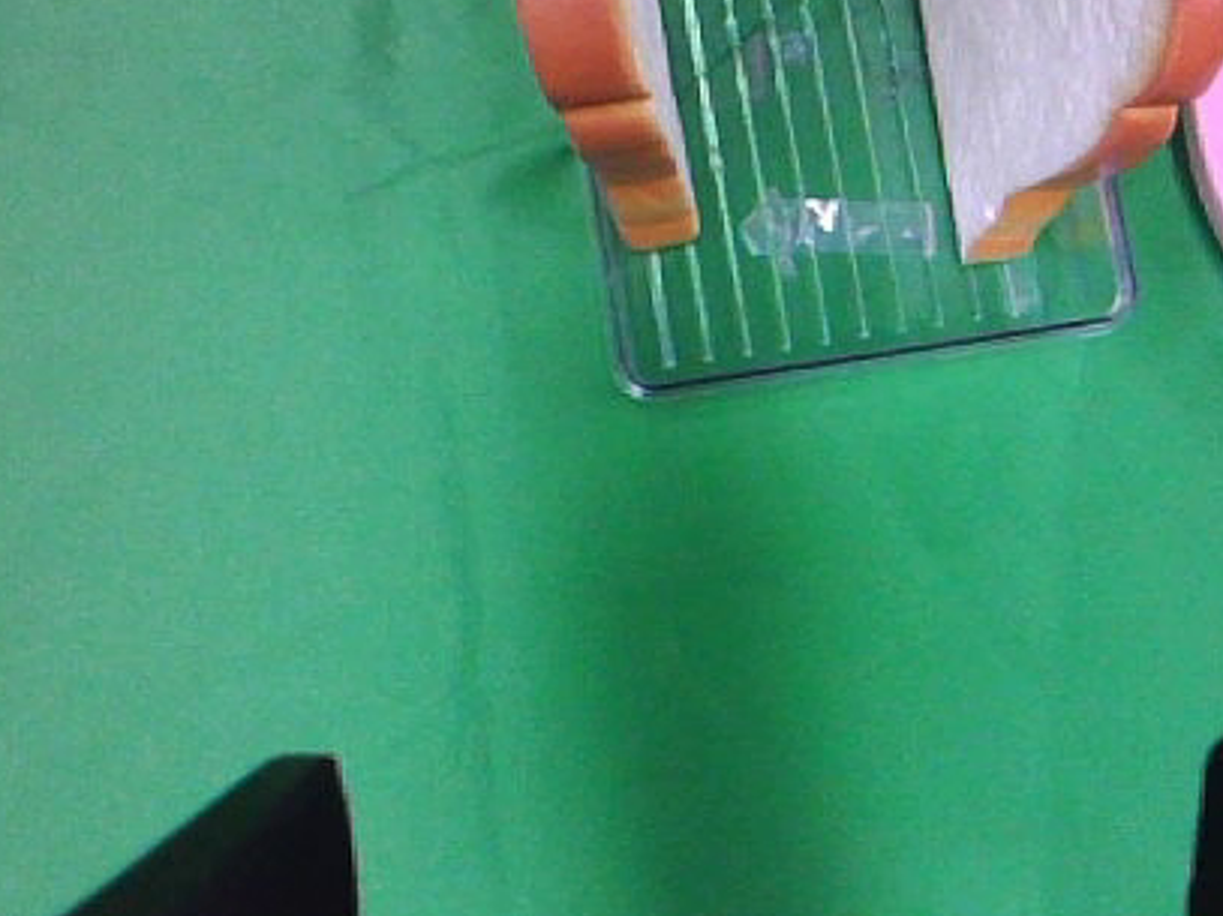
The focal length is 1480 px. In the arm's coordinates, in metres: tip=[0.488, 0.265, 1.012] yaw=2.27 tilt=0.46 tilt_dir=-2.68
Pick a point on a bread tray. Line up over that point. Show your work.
Bread tray: pixel (839, 307)
Spot straight below the gripper: (622, 665)
Gap right in the image ≈ 0.058 m
Gap up in the image ≈ 0.100 m
Image right, in the arm's axes = (cos(yaw), sin(yaw)) = (cos(2.27), sin(2.27)) = (-0.644, 0.765)
Image up, in the arm's axes = (-sin(yaw), cos(yaw)) = (-0.765, -0.644)
Move = gap right × image right + gap up × image up = 0.058 × (-0.644, 0.765) + 0.100 × (-0.765, -0.644) = (-0.114, -0.020) m
Target = tip + move = (0.488, 0.265) + (-0.114, -0.020) = (0.374, 0.245) m
Length of the move = √((-0.114)² + (-0.020)²) = 0.116 m
Lined up to begin with (within 0.02 m)? 0.116 ≥ 0.02, so no
